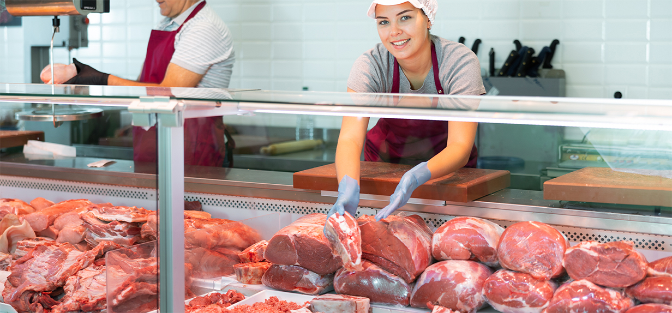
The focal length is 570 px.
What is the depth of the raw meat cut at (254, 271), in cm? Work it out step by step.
Opposite edges: (232, 266), (271, 264)
Real span ≈ 10.8 cm
Apparent span = √((271 - 232)² + (266 - 264)²) = 39 px
Depth = focal length · real span / apparent span = 570 · 10.8 / 39 = 157.8 cm
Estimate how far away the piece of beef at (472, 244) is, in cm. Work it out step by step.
Opposite edges: (431, 241), (499, 240)
Real span ≈ 17.3 cm
Apparent span = √((499 - 431)² + (241 - 240)²) = 68 px
Depth = focal length · real span / apparent span = 570 · 17.3 / 68 = 145.0 cm
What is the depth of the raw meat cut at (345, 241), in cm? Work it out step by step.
Opposite edges: (332, 214), (361, 270)
Real span ≈ 15.9 cm
Apparent span = √((361 - 332)² + (270 - 214)²) = 63 px
Depth = focal length · real span / apparent span = 570 · 15.9 / 63 = 143.9 cm
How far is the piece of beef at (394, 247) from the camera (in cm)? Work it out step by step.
Opposite edges: (361, 247), (430, 247)
Real span ≈ 18.1 cm
Apparent span = 430 - 361 = 69 px
Depth = focal length · real span / apparent span = 570 · 18.1 / 69 = 149.5 cm
